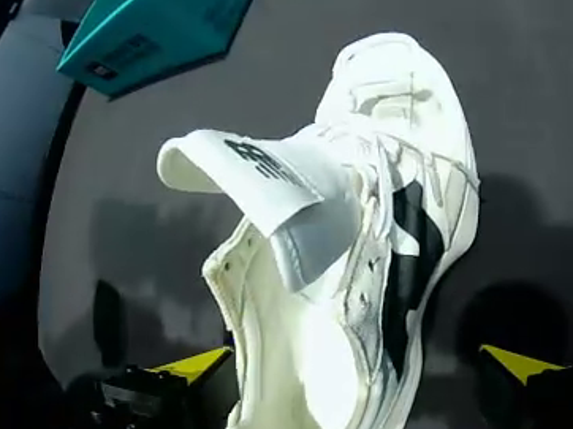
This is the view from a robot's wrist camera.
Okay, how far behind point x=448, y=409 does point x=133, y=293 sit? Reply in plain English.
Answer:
Something like 0.219 m.
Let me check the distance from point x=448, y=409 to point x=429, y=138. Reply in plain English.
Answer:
It's about 0.172 m.
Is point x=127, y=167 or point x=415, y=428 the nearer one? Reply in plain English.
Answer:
That would be point x=415, y=428.
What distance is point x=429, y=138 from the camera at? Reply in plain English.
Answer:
Close to 0.166 m.
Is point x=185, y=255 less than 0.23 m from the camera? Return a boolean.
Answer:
False
